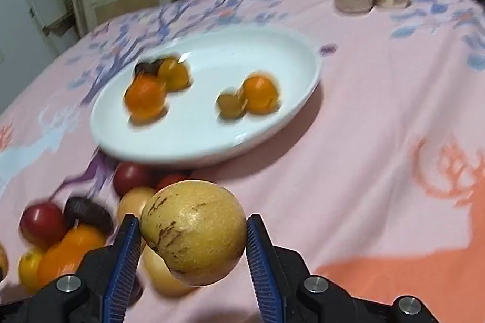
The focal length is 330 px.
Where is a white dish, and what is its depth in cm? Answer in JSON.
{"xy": [190, 137], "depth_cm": 31.4}
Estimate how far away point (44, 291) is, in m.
0.073
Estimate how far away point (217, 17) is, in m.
0.573
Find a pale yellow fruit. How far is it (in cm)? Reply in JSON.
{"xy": [193, 223], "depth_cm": 10.8}
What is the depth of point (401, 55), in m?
0.317
